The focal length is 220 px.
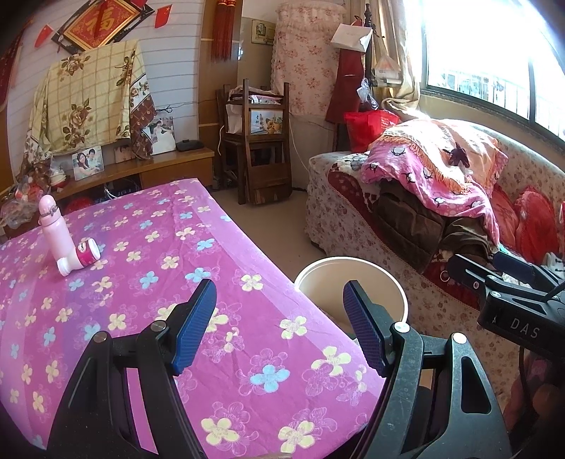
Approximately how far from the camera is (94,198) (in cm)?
107.2

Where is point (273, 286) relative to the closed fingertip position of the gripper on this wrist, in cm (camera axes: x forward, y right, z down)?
(21.5, -1.0, 5.5)

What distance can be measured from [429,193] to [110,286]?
88.5 centimetres

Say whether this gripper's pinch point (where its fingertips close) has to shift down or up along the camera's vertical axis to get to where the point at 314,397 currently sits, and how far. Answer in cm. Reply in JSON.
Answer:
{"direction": "down", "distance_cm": 15.3}

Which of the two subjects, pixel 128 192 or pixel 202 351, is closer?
pixel 202 351

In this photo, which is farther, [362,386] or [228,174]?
[228,174]

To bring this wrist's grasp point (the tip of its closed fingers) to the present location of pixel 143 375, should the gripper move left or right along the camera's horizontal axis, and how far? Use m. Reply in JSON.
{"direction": "left", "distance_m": 0.043}

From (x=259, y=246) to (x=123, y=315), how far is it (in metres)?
0.938

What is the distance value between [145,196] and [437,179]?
1026 millimetres

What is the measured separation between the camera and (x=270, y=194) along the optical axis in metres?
1.598

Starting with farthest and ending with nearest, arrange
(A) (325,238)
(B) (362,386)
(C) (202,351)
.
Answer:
(A) (325,238), (C) (202,351), (B) (362,386)

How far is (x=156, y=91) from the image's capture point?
1214 mm

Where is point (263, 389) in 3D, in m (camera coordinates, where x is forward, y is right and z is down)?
(0.198, -0.018, 0.180)

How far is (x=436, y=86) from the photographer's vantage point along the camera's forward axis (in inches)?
43.10

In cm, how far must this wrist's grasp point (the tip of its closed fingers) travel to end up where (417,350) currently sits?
8.8

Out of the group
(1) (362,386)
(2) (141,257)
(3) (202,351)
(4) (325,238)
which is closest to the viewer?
(1) (362,386)

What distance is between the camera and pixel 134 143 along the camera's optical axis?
112.3 centimetres

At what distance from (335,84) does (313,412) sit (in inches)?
70.77

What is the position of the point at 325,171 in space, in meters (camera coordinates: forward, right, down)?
(0.906, 0.196, -0.257)

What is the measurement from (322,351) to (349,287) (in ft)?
0.615

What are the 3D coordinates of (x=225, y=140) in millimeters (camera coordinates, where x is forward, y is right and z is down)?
(1579, -426, -713)

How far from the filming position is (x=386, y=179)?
0.642 meters

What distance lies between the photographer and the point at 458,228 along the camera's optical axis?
50.3cm

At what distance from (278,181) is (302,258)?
71.6cm

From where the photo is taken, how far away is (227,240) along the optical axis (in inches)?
17.62

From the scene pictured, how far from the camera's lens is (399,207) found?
0.623 meters

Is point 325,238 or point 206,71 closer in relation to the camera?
point 325,238
